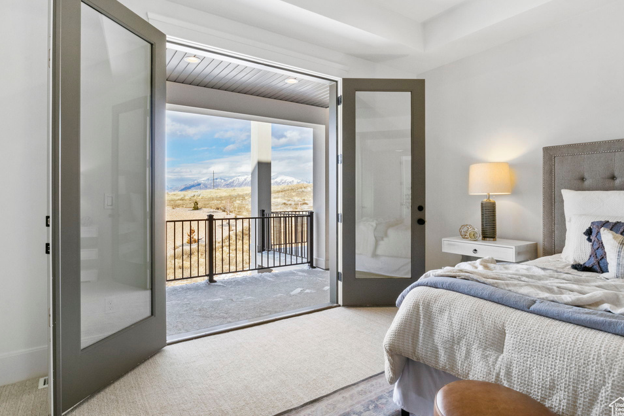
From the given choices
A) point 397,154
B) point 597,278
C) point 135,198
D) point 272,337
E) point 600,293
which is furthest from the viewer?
point 397,154

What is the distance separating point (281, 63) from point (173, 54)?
1.31m

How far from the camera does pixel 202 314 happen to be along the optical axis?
3414 mm

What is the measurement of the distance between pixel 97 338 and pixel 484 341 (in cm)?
202

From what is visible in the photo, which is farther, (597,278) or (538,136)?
(538,136)

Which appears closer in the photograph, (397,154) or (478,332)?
(478,332)

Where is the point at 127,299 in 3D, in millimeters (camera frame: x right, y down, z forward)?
(-1196, 589, 2257)

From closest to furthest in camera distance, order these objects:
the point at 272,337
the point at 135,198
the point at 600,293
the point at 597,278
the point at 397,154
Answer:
1. the point at 600,293
2. the point at 597,278
3. the point at 135,198
4. the point at 272,337
5. the point at 397,154

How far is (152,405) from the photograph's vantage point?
1844mm

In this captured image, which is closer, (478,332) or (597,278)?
(478,332)

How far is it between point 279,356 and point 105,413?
1049mm

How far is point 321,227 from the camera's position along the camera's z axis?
5.91 metres

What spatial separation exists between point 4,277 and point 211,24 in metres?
2.24

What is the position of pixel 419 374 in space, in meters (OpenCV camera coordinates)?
(0.53, 0.82, 1.76)

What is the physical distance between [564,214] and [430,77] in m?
2.11

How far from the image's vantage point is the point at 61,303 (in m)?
1.76

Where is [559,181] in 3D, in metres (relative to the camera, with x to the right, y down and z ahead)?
(2.11, -0.23, 3.07)

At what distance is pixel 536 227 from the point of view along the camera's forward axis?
10.8ft

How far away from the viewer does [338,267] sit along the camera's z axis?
3.66 m

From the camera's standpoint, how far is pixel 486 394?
1.18 meters

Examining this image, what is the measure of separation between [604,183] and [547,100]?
2.89ft

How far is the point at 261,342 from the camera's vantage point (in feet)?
8.76

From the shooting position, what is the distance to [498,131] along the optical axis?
3.55 m
